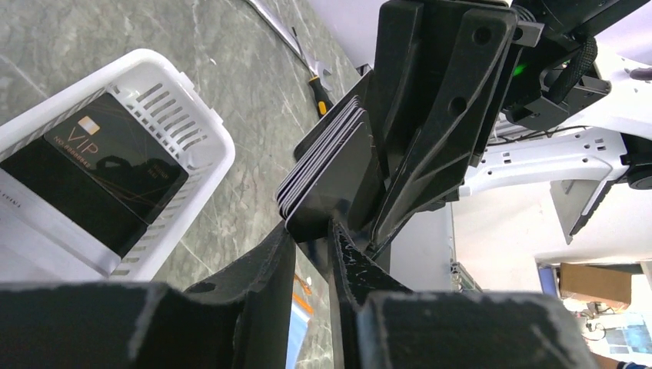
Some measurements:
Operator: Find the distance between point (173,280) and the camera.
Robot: around 25.9 centimetres
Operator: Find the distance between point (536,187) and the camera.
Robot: around 140.6 centimetres
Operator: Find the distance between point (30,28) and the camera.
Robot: around 21.5 centimetres
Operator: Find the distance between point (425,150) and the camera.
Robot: around 16.8 centimetres
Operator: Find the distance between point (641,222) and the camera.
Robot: around 161.2 centimetres
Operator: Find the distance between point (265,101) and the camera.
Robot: around 39.7 centimetres
